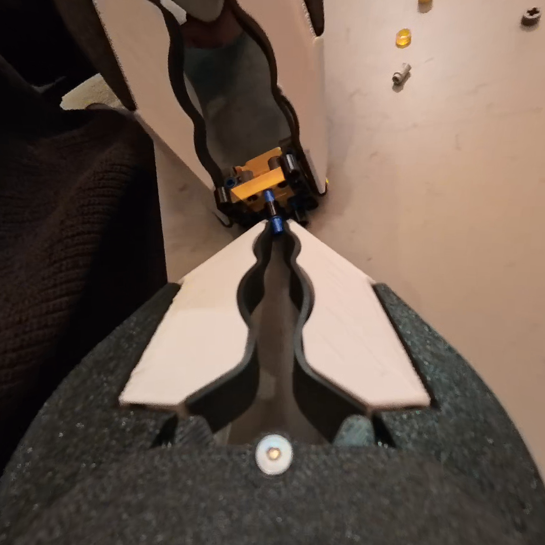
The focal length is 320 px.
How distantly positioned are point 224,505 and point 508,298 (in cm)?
12.6

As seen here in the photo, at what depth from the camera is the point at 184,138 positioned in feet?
0.442

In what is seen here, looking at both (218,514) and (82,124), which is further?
(82,124)

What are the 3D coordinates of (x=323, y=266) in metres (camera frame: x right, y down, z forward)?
(0.017, -0.003, 0.102)

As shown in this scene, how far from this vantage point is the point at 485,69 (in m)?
0.144

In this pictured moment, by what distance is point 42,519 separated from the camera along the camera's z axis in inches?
1.92

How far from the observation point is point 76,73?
0.299 meters

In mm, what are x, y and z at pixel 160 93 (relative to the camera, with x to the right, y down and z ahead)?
(-46, -75, 128)

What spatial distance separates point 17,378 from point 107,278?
0.210 ft

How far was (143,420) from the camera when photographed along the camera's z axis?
63mm

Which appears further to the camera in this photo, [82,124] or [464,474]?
[82,124]

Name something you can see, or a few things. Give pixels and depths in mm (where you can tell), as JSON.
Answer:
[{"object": "table", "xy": [477, 200], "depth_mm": 134}, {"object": "blue pin", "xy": [274, 223]}]

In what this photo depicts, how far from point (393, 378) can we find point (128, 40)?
14.9 centimetres

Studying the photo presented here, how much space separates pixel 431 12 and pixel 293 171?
0.417ft

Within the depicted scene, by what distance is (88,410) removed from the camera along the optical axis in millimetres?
65

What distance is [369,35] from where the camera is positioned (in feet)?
0.562

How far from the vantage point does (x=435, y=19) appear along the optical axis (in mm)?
159
